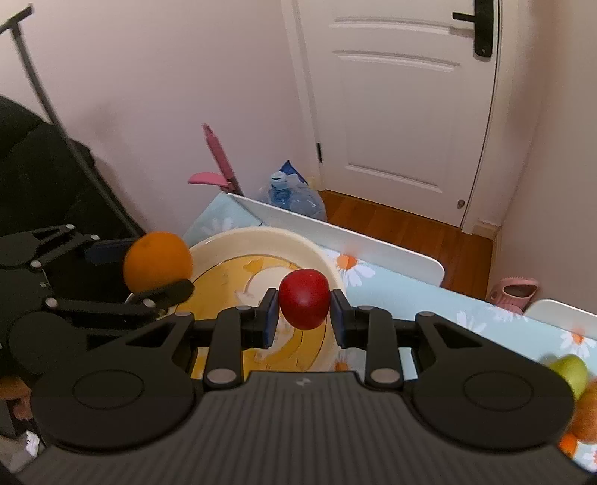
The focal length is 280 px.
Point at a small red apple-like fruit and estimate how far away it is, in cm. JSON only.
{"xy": [303, 295], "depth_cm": 13.1}
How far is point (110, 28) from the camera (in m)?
0.411
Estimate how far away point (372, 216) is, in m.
1.363
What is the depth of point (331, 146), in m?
1.311
